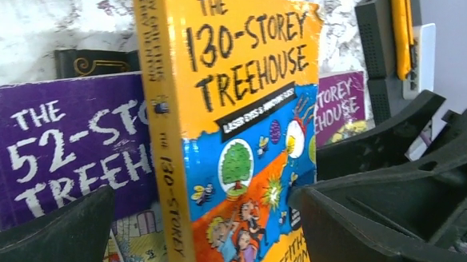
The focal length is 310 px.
After rotating this photo by 360 degrees, is the purple book located at (x=341, y=97) to the left or right of the paperback located at (x=229, y=49)?
=> Right.
If the picture were mirrored vertically, on which side of the paperback located at (x=229, y=49) would the purple book located at (x=341, y=97) show up, left or right?
=> Right.
